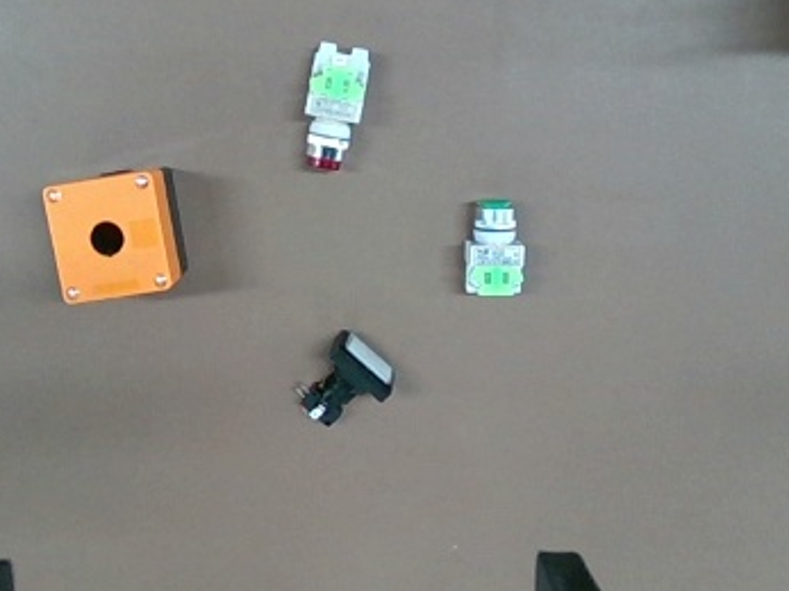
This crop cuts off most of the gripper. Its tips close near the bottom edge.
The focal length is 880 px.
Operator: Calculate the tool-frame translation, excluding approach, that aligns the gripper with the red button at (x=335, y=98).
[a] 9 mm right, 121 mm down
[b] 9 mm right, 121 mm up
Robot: b
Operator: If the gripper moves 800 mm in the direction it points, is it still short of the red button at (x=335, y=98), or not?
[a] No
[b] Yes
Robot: a
